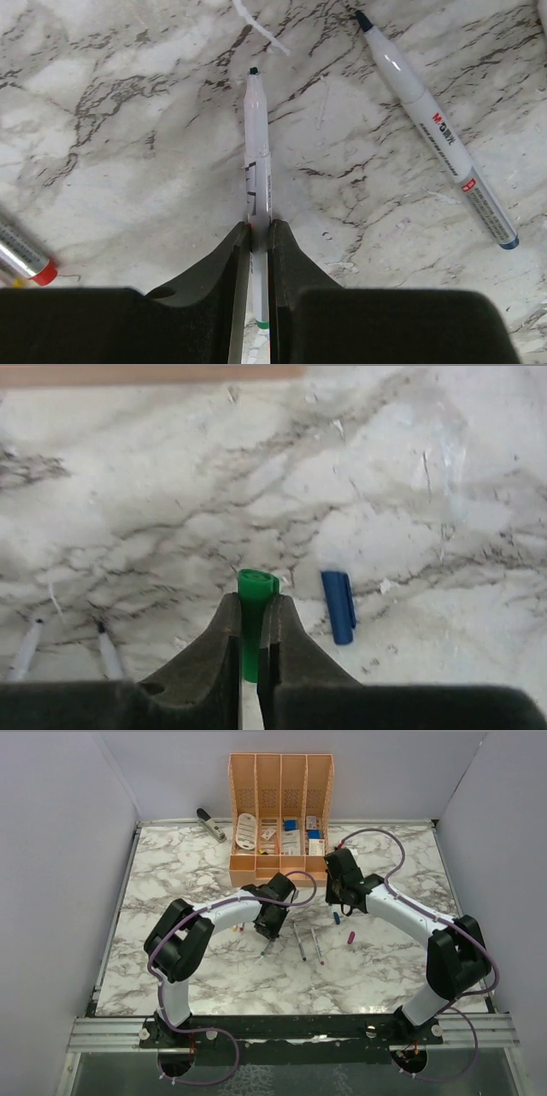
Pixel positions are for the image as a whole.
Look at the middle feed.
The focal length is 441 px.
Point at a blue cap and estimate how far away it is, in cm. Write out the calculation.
Position in the image: (337, 606)
Endpoints: (333, 570), (348, 643)
Size in the image = √((348 - 333)² + (643 - 570)²) = 75 px
True size ≈ 4.1 cm
Distance = focal length × true size / size in the image = 441 × 4.1 / 75 = 24.1 cm
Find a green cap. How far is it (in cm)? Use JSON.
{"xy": [252, 586], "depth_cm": 14.0}
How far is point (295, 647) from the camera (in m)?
0.10
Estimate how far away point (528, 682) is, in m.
0.24
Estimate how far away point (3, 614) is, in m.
0.26
